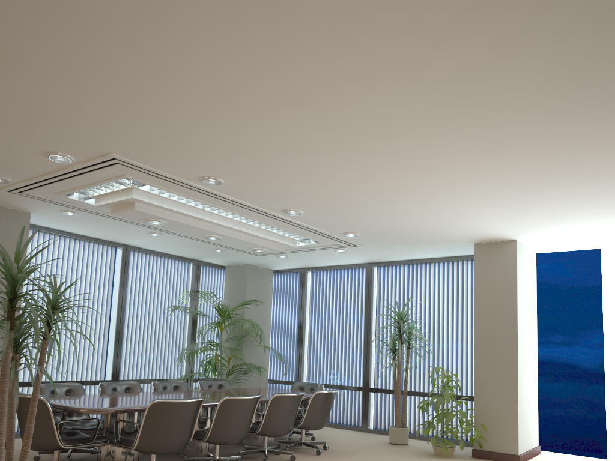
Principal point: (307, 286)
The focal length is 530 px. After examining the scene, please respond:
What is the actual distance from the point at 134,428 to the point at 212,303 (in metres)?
4.17

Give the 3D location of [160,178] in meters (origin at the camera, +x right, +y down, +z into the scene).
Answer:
(-1.48, -1.09, 5.32)

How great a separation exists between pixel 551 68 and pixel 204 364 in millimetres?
8567

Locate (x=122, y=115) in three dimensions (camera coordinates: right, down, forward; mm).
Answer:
(-1367, -1268, 3919)

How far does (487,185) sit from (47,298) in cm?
400

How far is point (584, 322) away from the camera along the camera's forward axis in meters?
30.8

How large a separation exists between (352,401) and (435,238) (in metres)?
3.75

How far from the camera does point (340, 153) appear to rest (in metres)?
4.48

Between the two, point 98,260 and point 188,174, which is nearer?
point 188,174

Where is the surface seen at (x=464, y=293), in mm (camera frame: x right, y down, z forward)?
(2590, 106, 8733)

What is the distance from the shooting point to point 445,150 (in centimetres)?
432

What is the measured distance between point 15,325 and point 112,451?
2.88 m

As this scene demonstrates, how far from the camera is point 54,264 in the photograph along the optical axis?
8.04 metres

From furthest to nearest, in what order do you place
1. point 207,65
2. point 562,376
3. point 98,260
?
point 562,376 → point 98,260 → point 207,65

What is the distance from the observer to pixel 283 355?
1087 cm

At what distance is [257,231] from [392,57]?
452 cm

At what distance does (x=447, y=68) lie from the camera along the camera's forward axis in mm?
3105

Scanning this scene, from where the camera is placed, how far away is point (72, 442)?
16.8 feet

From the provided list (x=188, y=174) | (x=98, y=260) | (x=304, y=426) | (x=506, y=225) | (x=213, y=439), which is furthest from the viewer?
(x=98, y=260)

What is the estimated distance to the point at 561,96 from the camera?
3.38 meters

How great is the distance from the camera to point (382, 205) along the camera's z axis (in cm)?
599

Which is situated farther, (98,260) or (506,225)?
(98,260)

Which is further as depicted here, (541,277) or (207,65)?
(541,277)
